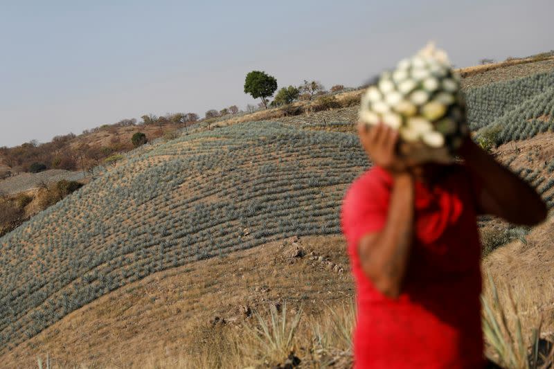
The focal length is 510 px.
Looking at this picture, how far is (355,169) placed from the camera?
25.6 metres

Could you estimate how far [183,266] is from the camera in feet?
64.2

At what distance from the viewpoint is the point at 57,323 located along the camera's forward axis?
61.4 ft

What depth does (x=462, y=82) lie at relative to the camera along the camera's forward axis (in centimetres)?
5119

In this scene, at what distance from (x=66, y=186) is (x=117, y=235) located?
25518 millimetres

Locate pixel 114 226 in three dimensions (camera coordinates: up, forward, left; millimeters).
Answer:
(-2027, 25078, 7920)

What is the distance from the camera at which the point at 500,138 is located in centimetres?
2327

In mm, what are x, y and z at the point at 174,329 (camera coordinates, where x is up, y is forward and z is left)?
(-4357, 15406, 3061)

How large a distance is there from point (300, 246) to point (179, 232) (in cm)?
585

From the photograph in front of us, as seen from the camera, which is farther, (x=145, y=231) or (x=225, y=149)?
(x=225, y=149)

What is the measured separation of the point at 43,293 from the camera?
21.3 m

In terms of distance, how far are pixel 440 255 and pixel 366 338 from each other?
1.37 ft

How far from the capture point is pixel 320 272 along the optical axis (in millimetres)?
17469

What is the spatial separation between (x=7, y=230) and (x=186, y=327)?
108 feet

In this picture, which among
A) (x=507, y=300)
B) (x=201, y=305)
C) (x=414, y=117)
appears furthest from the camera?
(x=201, y=305)

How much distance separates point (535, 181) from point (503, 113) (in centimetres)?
1768

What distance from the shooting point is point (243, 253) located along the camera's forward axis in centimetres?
1953

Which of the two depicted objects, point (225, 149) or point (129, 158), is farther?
point (129, 158)

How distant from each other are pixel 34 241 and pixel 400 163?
30.2m

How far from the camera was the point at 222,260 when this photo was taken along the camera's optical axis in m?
19.3

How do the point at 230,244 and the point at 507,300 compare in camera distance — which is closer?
the point at 507,300

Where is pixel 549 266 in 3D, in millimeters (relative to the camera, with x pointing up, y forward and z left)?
(-1902, 11969, -6343)

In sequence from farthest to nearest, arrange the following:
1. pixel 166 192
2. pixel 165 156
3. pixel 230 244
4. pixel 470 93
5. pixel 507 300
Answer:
pixel 470 93, pixel 165 156, pixel 166 192, pixel 230 244, pixel 507 300
